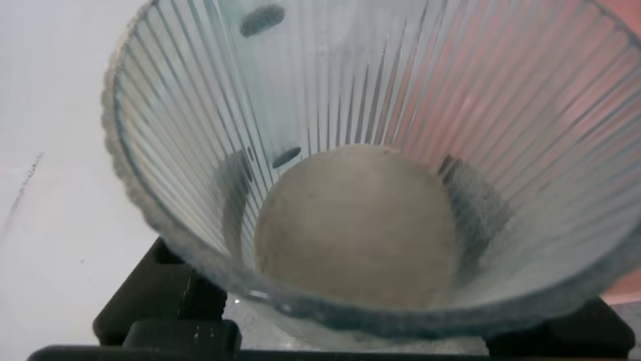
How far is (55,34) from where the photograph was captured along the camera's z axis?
0.244 meters

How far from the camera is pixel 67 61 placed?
24.3 cm

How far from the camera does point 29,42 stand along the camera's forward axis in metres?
0.246

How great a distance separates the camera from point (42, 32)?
0.804 feet
